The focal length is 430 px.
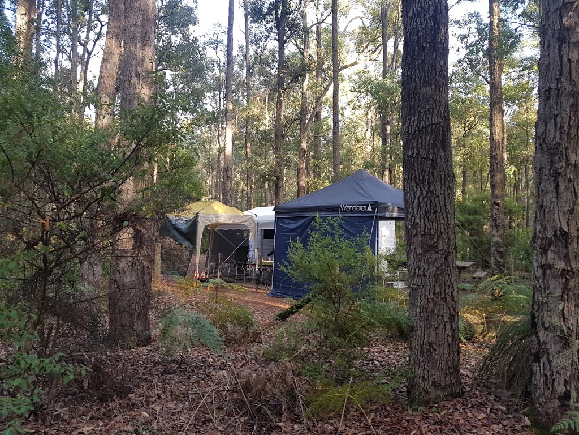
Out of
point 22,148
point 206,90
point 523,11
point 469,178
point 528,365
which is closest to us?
point 22,148

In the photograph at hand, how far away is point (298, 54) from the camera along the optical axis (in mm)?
28094

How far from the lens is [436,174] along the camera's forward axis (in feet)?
12.3

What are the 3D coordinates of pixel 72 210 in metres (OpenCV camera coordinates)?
(-1.80, -0.05, 3.53)

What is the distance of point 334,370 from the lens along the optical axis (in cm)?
409

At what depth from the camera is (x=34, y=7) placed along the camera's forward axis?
892 cm

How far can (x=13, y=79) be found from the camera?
3.79 m

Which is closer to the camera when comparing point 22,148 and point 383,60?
point 22,148

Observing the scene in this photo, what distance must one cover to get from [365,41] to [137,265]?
27.1m

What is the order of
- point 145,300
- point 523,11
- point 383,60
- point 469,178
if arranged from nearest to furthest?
point 145,300
point 523,11
point 383,60
point 469,178

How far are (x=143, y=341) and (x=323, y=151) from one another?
89.9 ft

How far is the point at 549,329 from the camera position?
3.30 metres

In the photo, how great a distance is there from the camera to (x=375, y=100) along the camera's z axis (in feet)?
69.8

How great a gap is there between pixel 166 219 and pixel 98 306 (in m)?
1.05

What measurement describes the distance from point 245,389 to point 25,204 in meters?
2.38

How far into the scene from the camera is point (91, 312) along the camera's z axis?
3.95 metres

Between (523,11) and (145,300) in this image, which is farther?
(523,11)

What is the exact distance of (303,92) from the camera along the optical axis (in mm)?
22875

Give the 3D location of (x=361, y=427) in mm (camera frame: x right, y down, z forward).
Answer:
(586, 1707, 3473)

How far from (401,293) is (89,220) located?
5.73 m

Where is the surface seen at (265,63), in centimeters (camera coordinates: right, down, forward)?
(-146, -931, 2592)

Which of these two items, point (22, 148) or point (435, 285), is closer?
point (22, 148)

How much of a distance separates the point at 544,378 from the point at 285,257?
27.1 feet
